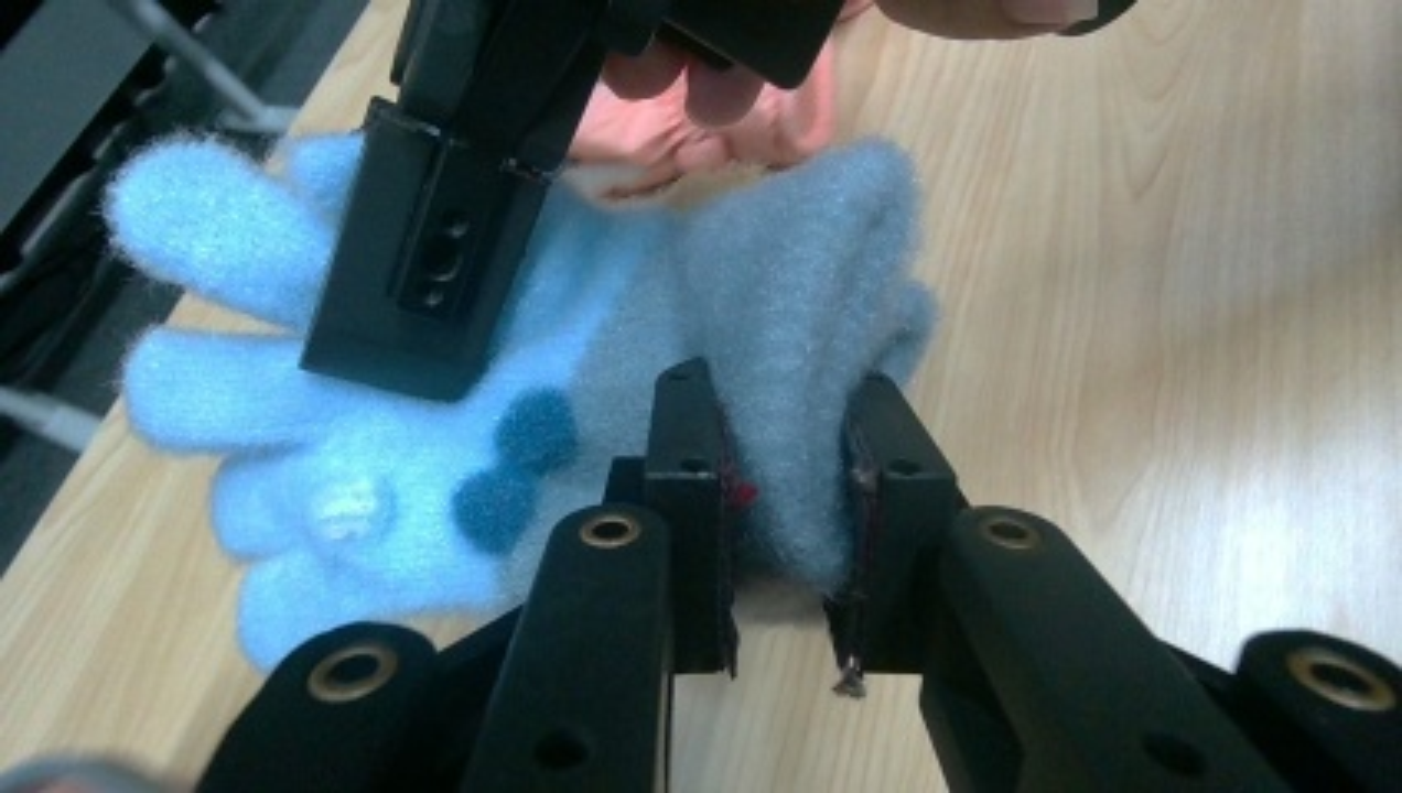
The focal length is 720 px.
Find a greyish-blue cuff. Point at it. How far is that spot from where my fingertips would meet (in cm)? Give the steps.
Where the fingertips would meet: pixel (766, 438), depth ~ 11.2 cm
Greyish-blue cuff: pixel (778, 312), depth ~ 9.1 cm
Forward = object depth - fingertip depth = 9.1 - 11.2 = -2.1 cm
Right of the fingertips ~ 0.0 cm
Down from the fingertips ~ -1.7 cm
Total distance = sqrt(forward**2 + right**2 + down**2) = sqrt((-2.1)**2 + 0.0**2 + (-1.7)**2) = 2.7 cm
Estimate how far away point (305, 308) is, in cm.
11.4
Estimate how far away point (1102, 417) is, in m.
0.230
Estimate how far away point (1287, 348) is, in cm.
22.2
